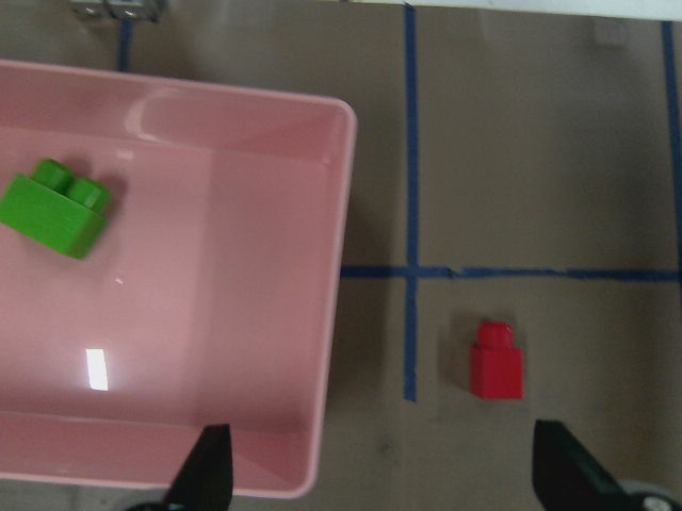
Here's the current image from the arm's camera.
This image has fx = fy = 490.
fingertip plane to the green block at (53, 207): 0.179 metres
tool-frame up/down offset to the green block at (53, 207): Up: 0.075 metres
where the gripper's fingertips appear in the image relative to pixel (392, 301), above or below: Below
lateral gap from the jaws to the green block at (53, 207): Left: 0.208 metres
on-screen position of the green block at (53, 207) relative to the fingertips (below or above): Above
